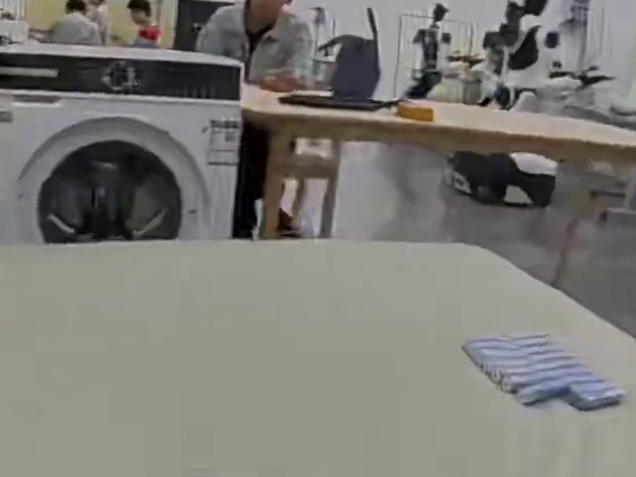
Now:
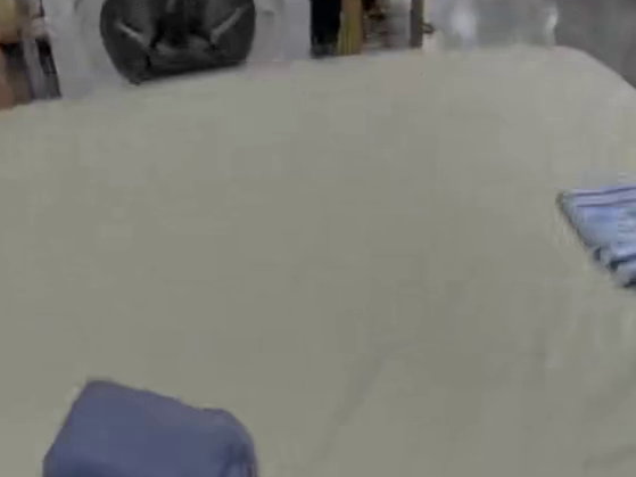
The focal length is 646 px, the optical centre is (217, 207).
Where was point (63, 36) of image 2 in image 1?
[1, 209]
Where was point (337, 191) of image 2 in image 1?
[263, 331]
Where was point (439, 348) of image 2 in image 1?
[362, 443]
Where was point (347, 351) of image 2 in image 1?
[278, 441]
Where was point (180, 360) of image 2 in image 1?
[121, 439]
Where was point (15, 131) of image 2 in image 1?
out of view
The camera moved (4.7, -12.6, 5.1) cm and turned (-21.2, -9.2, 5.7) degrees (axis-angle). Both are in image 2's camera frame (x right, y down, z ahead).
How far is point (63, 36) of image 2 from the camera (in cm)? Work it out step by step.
Same point in image 1: (1, 209)
Lens distortion: too large to triangulate
Estimated depth ≈ 139.1 cm
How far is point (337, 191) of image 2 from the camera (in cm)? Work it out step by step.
Same point in image 1: (263, 331)
Lens distortion: small
With the camera's turn undone = (263, 331) rotated by (21.2, 9.2, -5.7) degrees = (371, 78)
Parallax in y = 78 - 191 = -113 px
Pixels from centre = 78 - 207 = -129 px
Depth = (focal length * move down - pixels from centre * move ahead) / parallax = (646 * (-12.6) - (-129) * 5.1) / (-113) = (-8139.6 - (-657.9)) / (-113) = -7481.7 / (-113) = 66.2 cm
